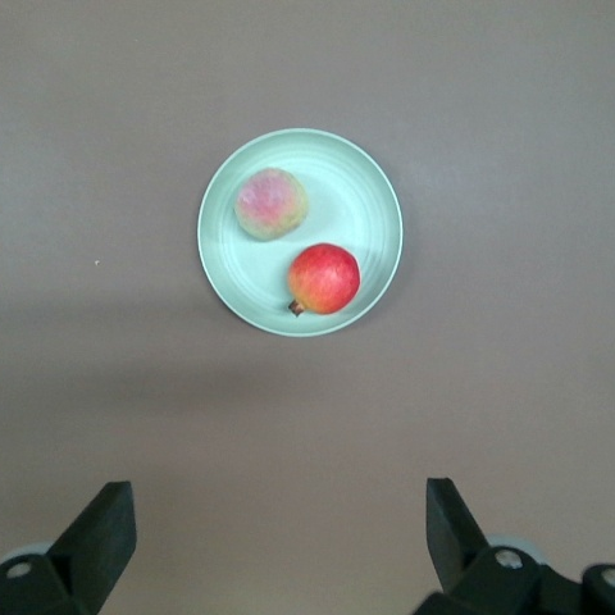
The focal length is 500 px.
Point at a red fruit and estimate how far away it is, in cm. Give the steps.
Location: (323, 276)
Opposite edges: (289, 281), (359, 276)
Size in pixels = √((359 − 289)² + (281 − 276)²) = 70 px
True size ≈ 7.3 cm
Depth = focal length × true size ÷ size in pixels = 500 × 7.3 ÷ 70 = 52.1 cm
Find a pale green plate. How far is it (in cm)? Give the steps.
Location: (354, 214)
Opposite edges: (299, 130), (299, 336)
Size in pixels = 336 − 130 = 206 px
True size ≈ 22.8 cm
Depth = focal length × true size ÷ size in pixels = 500 × 22.8 ÷ 206 = 55.3 cm
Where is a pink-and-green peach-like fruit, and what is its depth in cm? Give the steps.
Location: (272, 201)
Opposite edges: (245, 230), (296, 179)
Size in pixels = √((296 − 245)² + (230 − 179)²) = 72 px
True size ≈ 7.4 cm
Depth = focal length × true size ÷ size in pixels = 500 × 7.4 ÷ 72 = 51.4 cm
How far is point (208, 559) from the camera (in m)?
0.63
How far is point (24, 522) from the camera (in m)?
0.62
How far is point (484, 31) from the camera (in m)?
0.54
